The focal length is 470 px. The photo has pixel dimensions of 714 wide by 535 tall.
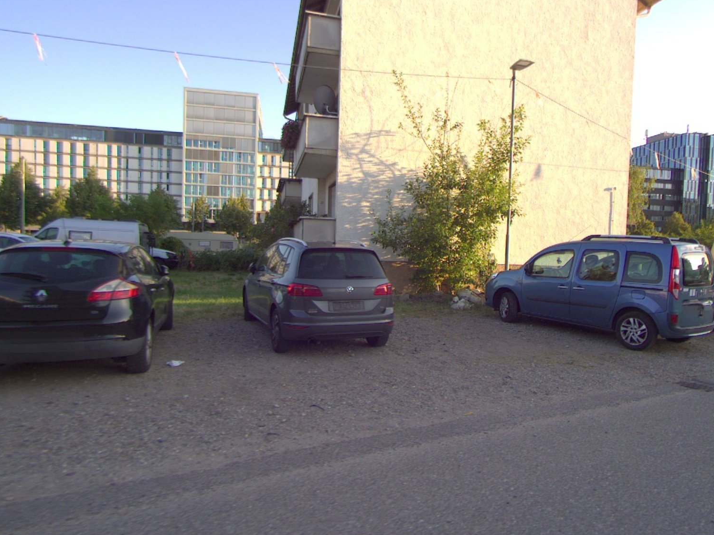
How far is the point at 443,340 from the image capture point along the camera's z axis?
7.63m

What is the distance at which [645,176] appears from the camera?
31.7 m

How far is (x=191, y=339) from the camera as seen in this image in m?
7.17

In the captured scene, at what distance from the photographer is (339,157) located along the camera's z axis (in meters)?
13.4

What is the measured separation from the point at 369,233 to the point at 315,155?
2860mm

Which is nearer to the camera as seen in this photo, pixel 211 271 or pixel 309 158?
pixel 309 158

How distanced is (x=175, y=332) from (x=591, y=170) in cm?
1361

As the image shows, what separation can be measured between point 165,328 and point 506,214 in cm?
894

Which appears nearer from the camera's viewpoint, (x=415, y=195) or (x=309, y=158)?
(x=415, y=195)

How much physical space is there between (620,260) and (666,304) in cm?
103

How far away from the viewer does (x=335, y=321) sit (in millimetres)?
6403

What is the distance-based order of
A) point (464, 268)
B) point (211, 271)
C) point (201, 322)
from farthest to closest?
point (211, 271)
point (464, 268)
point (201, 322)

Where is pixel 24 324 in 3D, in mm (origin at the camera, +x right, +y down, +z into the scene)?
(-3192, 529, 4666)

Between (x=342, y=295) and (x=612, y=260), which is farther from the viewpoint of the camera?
(x=612, y=260)

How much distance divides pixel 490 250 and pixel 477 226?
2.56 m

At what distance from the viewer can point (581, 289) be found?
838 cm

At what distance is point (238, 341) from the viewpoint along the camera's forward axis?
7124 mm

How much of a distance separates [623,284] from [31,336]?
8236 mm

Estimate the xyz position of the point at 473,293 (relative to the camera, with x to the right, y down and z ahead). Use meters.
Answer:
(3.23, 0.69, 12.88)

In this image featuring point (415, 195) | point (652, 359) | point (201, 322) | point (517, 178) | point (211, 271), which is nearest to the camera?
point (652, 359)

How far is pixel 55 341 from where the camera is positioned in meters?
4.73

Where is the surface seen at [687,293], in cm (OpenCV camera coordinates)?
(538, 40, 743)

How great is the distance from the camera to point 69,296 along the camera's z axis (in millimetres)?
4824
